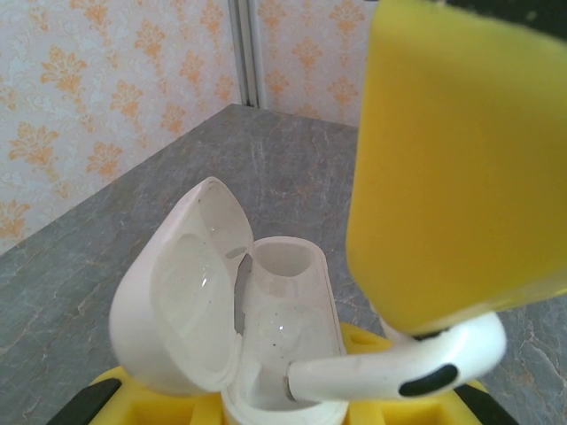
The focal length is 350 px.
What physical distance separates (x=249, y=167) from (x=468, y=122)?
49.6 cm

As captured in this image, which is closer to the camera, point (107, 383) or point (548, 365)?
point (107, 383)

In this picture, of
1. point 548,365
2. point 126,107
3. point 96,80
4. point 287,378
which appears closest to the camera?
point 287,378

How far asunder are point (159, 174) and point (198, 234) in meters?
0.480

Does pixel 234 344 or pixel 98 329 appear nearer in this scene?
pixel 234 344

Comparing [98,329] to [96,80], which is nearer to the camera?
[98,329]

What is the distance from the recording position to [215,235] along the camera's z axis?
0.087 m

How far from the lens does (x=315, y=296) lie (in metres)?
0.080

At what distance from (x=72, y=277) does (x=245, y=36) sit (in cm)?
51.0

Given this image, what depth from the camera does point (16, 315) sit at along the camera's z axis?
34.3 cm

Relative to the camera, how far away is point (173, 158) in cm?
55.8

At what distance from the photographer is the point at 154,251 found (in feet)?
0.194

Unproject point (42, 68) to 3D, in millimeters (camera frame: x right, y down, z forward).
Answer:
(-271, -166, 395)

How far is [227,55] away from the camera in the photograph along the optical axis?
0.659 metres

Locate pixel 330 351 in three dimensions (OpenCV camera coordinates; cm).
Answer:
(1.0, 2.7, 6.7)

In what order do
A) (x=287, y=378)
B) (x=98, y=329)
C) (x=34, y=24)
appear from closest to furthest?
(x=287, y=378), (x=98, y=329), (x=34, y=24)

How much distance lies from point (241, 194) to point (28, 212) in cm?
26.4

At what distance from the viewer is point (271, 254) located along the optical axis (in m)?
0.097

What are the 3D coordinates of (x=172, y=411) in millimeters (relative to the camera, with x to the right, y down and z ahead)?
(-19, 35, 61)

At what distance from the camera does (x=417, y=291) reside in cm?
4.4

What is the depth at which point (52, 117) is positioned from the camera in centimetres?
42.0

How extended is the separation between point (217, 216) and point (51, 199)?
0.452 m

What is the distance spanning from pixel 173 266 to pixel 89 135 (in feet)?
1.587
